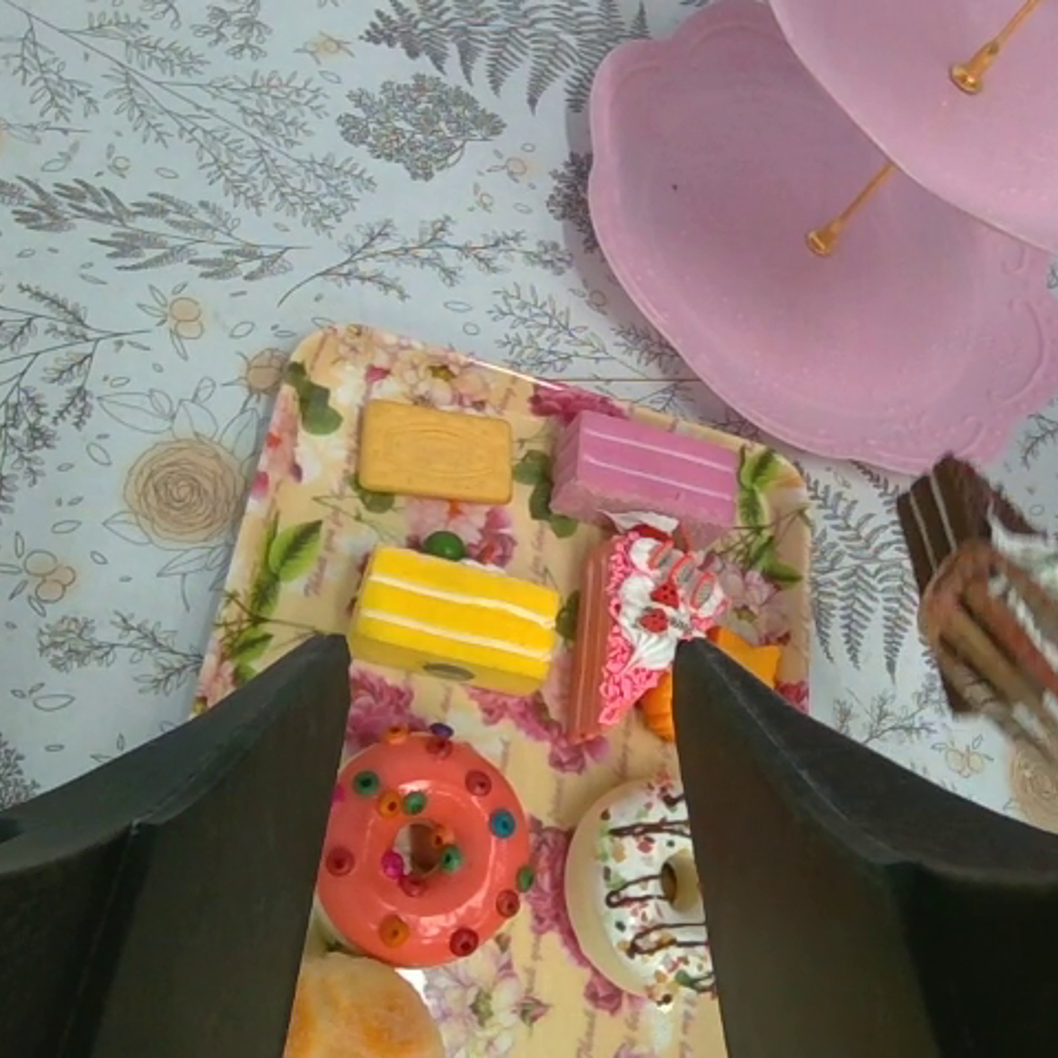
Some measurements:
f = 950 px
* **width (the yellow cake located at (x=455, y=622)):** 3.7 cm
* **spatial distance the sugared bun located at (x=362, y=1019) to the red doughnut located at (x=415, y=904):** 3.2 cm
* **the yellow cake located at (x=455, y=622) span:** 6.5 cm
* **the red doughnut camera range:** 26.8 cm
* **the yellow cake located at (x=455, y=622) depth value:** 30.3 cm
